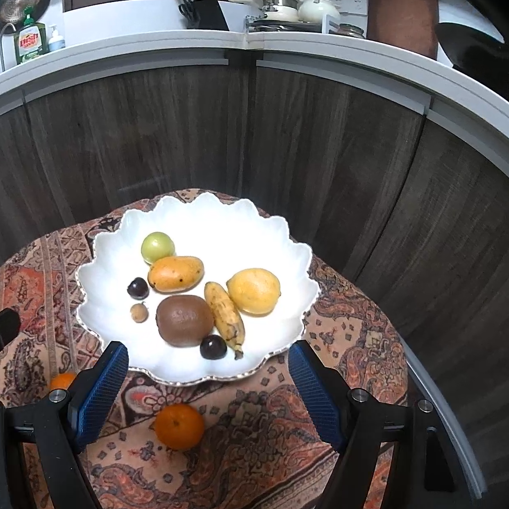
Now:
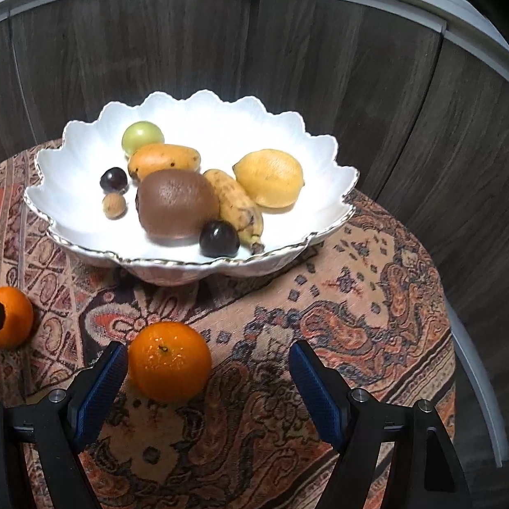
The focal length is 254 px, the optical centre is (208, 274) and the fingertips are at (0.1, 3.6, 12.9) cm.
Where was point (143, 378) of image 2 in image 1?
[164, 436]
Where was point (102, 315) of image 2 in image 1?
[136, 393]
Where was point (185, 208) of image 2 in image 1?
[190, 330]
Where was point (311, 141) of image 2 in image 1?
[293, 248]
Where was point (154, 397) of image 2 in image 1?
[170, 446]
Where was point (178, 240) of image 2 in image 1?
[185, 346]
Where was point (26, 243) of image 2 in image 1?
[73, 332]
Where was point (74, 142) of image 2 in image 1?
[103, 253]
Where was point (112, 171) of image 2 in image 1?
[136, 282]
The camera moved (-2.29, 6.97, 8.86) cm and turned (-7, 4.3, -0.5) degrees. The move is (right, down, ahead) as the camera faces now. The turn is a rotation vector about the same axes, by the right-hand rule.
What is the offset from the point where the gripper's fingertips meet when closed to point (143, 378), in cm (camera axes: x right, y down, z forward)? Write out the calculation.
In image 1: (164, 436)
Lens distortion: too large to triangulate
Depth ~ 11.9 cm
Right of the camera ~ -3.3 cm
Down from the camera ~ 5.3 cm
Offset = (right, down, depth) - fingertips = (-3.3, 5.3, 11.9) - (0.1, 3.6, 12.9) = (-3.4, 1.7, -1.0) cm
Would the fingertips close on that exact spot? maybe
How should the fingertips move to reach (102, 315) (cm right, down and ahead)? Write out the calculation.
In image 1: (136, 393)
Lens distortion: too large to triangulate
Depth ~ 16.9 cm
Right of the camera ~ -7.6 cm
Down from the camera ~ 2.9 cm
Offset = (right, down, depth) - fingertips = (-7.6, 2.9, 16.9) - (0.1, 3.6, 12.9) = (-7.7, -0.7, 4.0) cm
Would the fingertips close on that exact spot? no
